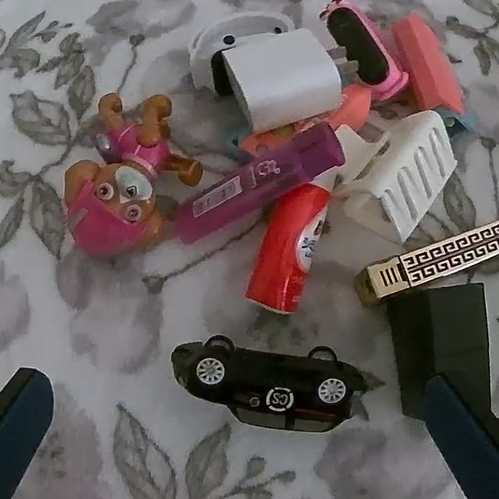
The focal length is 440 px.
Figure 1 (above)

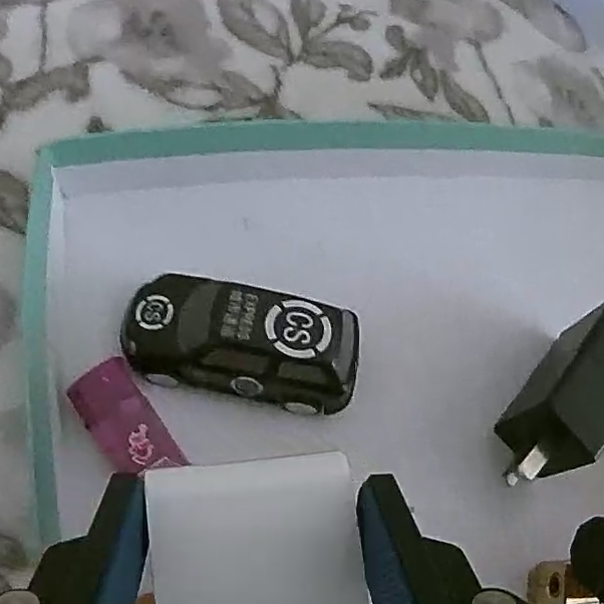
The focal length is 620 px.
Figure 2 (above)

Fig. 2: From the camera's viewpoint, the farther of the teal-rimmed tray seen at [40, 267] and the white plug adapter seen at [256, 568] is the teal-rimmed tray.
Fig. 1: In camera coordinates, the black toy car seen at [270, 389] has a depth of 15.0 cm.
